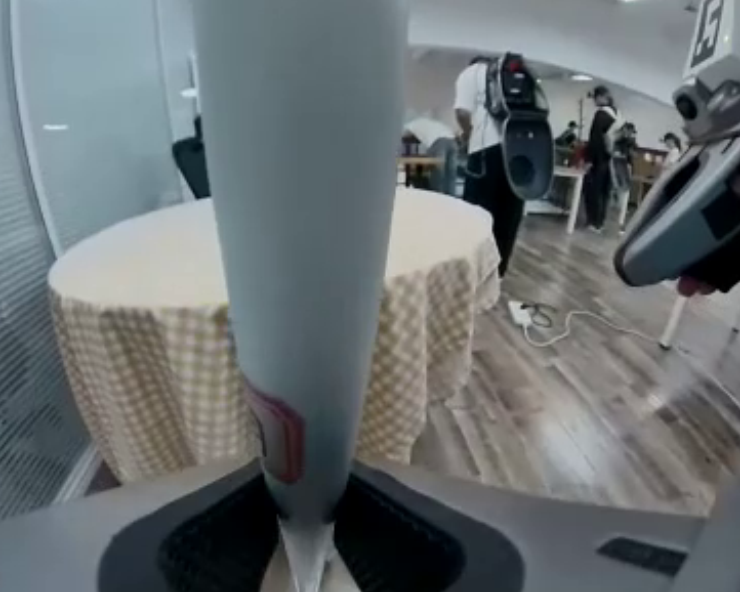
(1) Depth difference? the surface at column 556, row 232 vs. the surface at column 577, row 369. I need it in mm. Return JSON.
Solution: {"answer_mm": 2305}
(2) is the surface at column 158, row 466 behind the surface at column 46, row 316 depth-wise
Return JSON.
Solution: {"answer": false}
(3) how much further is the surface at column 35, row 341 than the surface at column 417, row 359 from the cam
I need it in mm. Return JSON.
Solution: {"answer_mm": 156}
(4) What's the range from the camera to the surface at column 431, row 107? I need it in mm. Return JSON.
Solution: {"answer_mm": 4115}
